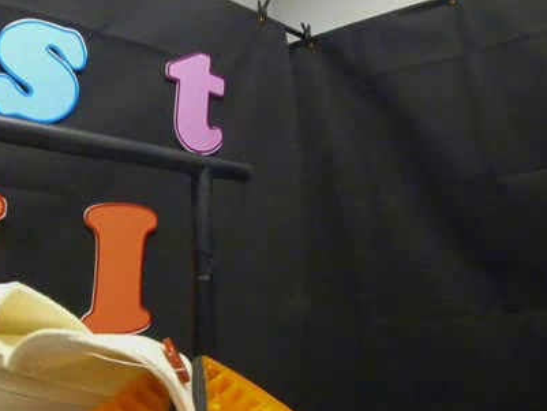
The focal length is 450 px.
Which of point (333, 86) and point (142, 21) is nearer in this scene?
point (142, 21)

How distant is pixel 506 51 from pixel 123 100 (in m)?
1.033

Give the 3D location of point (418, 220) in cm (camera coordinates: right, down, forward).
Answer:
(39.5, 5.2, 114.3)

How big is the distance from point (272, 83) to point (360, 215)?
0.543 metres

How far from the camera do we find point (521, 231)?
959 millimetres

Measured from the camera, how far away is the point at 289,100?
1408 mm

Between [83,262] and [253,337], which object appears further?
[253,337]

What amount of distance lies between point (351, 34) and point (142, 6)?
0.710m

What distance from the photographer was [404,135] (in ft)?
3.932

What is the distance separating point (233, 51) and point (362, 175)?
56.7cm

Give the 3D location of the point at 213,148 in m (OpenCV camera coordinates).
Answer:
(-0.159, -0.173, 1.146)

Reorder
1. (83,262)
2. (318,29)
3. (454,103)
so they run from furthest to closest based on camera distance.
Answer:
(318,29) > (454,103) > (83,262)

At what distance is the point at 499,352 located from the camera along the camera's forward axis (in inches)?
36.77

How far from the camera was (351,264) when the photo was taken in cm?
124.1

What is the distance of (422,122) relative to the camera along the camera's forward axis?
1169mm

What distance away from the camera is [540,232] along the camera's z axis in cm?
92.6

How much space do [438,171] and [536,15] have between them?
589 mm

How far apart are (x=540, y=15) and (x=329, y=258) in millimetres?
1015

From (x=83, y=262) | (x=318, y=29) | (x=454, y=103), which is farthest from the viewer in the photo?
(x=318, y=29)

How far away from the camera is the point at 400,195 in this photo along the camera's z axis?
118.7cm

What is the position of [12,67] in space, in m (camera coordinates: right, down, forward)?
(-0.527, -0.317, 0.734)

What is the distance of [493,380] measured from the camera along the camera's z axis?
925mm
